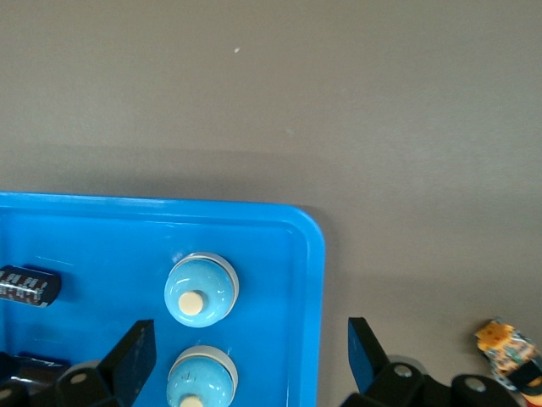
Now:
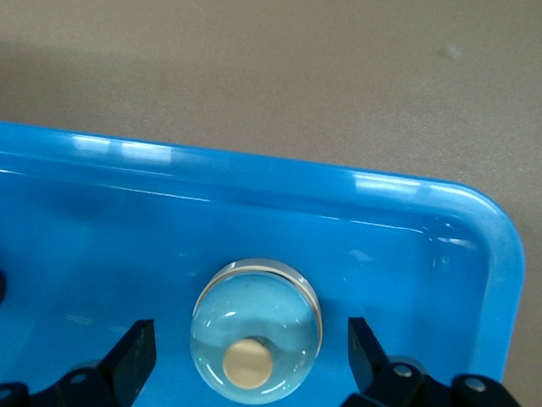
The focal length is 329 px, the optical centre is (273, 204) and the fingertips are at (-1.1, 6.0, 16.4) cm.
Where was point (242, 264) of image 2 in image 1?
[192, 255]
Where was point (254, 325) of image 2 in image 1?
[194, 284]
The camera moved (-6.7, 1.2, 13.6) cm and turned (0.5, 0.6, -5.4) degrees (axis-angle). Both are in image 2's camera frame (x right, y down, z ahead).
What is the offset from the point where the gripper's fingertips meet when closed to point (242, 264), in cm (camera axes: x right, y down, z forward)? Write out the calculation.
Same point in image 1: (192, 255)
Lens distortion: small
Corrected for the turn = (192, 255) rotated by (-0.5, -0.6, 5.4) degrees = (184, 250)
Disparity in x = 184 - 242 = -58 px
Pixels from centre = 184 - 273 = -89 px
Depth = (focal length × move right - pixels from centre × move ahead) / disparity = (329 × (-6.7) - (-89) × 13.6) / (-58) = (-2204.3 - (-1210.4)) / (-58) = -993.9 / (-58) = 17.1 cm
Right of the camera = (x - centre x) × depth / focal length = (242 - 273) × 17.1 / 329 = -1.6 cm
Down from the camera = (y - centre y) × depth / focal length = (264 - 204) × 17.1 / 329 = 3.1 cm
Offset = (right, down, depth) - fingertips = (-1.6, 3.1, 17.1) - (-1.1, 6.0, 16.4) = (-0.5, -2.9, 0.7) cm
Between the fingers? no
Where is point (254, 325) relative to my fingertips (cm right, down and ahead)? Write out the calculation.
Same point in image 1: (194, 284)
Lens distortion: small
Corrected for the turn = (194, 284) rotated by (-0.5, -0.6, 5.4) degrees = (183, 279)
Disparity in x = 183 - 254 = -71 px
Pixels from centre = 183 - 273 = -90 px
Depth = (focal length × move right - pixels from centre × move ahead) / disparity = (329 × (-6.7) - (-90) × 13.6) / (-71) = (-2204.3 - (-1224)) / (-71) = -980.3 / (-71) = 13.8 cm
Right of the camera = (x - centre x) × depth / focal length = (254 - 273) × 13.8 / 329 = -0.8 cm
Down from the camera = (y - centre y) × depth / focal length = (325 - 204) × 13.8 / 329 = 5.1 cm
Offset = (right, down, depth) - fingertips = (-0.8, 5.1, 13.8) - (-1.1, 6.0, 16.4) = (0.3, -0.9, -2.6) cm
Between the fingers? maybe
